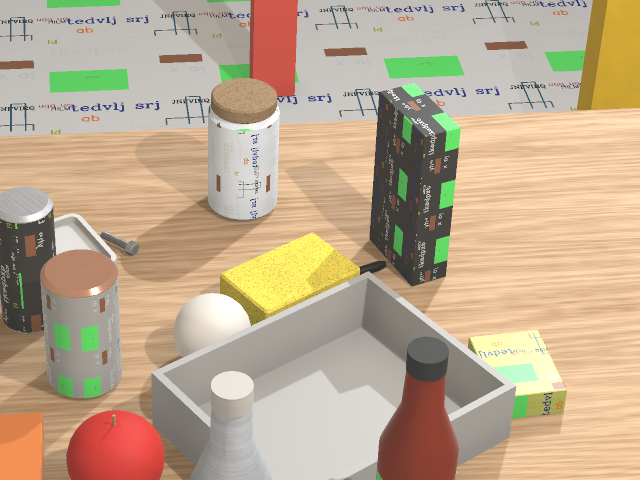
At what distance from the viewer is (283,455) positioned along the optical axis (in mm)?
1494

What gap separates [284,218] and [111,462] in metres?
0.448

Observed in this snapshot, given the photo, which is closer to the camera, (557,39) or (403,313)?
(403,313)

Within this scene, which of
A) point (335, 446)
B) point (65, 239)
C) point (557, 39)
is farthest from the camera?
point (557, 39)

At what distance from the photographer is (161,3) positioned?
3750 mm

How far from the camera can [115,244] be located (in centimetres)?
172.3

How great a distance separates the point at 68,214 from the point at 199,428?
14.93 inches

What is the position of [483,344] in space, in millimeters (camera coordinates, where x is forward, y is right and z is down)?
(1584, 148, 94)

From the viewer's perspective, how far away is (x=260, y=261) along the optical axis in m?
1.656

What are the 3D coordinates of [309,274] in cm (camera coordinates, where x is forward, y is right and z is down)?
(164.2, -1.0, 3.2)

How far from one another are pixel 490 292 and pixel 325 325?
186mm

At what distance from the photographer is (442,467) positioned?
129.4 centimetres

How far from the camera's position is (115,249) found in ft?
5.653

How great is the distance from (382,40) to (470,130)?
5.789 ft

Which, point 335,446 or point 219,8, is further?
point 219,8

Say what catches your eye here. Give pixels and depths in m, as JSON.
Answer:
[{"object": "ball", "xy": [207, 322], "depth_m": 1.538}, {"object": "can", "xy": [81, 323], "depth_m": 1.490}]

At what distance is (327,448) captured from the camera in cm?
150.3

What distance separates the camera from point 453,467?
1307 mm
